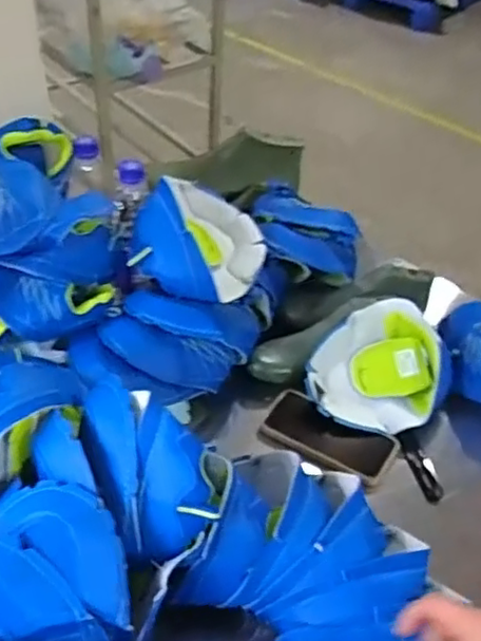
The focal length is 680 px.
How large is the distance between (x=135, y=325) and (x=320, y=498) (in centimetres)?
31.9

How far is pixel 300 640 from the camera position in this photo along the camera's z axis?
54.4cm

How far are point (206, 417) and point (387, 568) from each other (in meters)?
0.354

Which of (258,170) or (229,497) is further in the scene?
(258,170)

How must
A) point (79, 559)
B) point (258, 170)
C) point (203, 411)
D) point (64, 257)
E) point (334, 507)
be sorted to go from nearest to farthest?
point (79, 559) < point (334, 507) < point (64, 257) < point (203, 411) < point (258, 170)

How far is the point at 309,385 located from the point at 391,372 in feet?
0.373

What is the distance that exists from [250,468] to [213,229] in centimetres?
35.8

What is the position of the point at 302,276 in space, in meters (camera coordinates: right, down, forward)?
(0.085, -0.056, 0.980)

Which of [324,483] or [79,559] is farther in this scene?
[324,483]

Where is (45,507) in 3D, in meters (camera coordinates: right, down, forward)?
(-0.160, 0.153, 0.533)

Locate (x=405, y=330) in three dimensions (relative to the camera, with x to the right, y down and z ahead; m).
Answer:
(0.214, 0.017, 0.904)

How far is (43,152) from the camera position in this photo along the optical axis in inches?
36.78

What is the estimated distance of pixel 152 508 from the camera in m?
0.562

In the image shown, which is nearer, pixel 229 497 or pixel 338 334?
pixel 229 497

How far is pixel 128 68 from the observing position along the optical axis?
1429mm

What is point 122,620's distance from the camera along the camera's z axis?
0.518 metres

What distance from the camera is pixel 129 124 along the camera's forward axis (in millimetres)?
1728

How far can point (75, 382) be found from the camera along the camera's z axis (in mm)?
772

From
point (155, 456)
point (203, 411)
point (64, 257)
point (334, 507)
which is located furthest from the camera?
point (203, 411)

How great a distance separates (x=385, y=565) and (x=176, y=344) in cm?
37.3

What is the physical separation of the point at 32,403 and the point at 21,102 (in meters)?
0.455

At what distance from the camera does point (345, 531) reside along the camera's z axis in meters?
0.599

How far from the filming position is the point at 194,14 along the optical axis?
167.9cm
